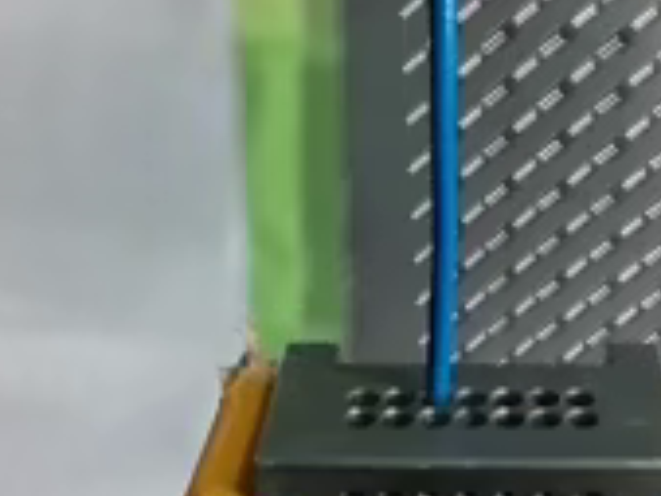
From the camera, how far is the point at (518, 48) (millimeters)? Return JSON.
Answer: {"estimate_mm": 400}
Between the point at (158, 189) and the point at (68, 87), what's the distance (millimeters)? Return JSON.
Answer: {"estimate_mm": 52}
What's the z-distance of the point at (490, 76) from the camera (millimeters)? Return JSON.
Answer: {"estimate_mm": 408}
i need the depth for the point at (248, 287)
(Unit: millimeters) Return JSON.
Answer: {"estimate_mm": 496}
